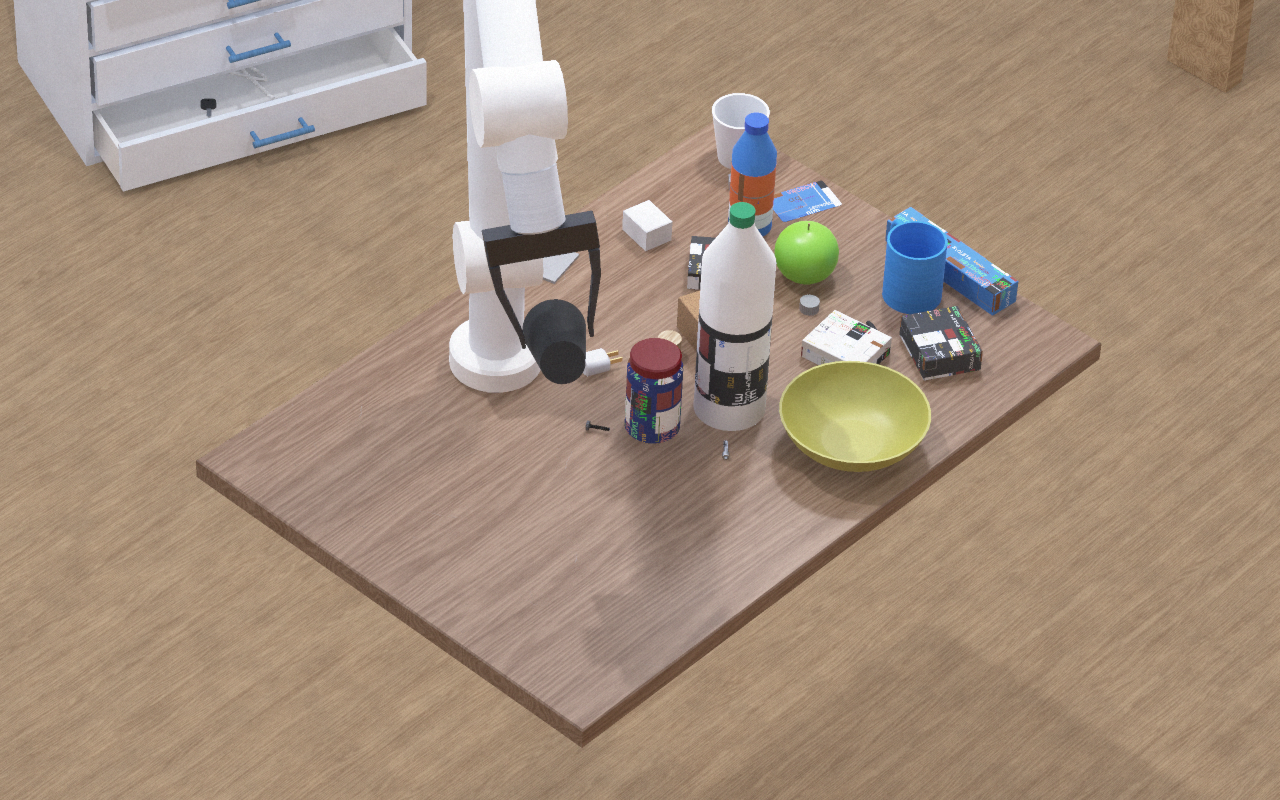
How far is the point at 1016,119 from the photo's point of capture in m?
7.557

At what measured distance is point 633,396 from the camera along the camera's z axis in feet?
18.081

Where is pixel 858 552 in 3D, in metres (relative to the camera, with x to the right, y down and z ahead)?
(0.322, 0.225, 6.782)

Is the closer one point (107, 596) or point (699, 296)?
point (699, 296)

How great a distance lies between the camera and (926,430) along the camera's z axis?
18.089 ft

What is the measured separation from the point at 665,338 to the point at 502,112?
67.8cm

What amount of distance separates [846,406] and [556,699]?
60.8cm

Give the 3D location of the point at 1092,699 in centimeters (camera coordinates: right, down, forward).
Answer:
(64.6, 42.8, 657.4)

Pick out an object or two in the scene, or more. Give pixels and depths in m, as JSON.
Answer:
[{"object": "cap", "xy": [809, 305], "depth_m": 5.735}, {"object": "mug", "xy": [914, 266], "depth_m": 5.697}]

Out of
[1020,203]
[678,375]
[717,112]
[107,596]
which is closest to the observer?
[678,375]

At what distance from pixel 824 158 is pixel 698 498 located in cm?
205.4

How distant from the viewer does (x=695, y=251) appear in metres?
5.784

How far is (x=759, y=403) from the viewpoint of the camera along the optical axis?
5570 millimetres

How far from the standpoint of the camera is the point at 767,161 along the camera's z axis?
227.21 inches

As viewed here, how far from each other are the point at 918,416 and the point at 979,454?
4.600 feet

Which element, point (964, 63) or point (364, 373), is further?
point (964, 63)

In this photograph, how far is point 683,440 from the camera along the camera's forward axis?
5.562 meters

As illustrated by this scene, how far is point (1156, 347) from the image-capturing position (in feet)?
23.449
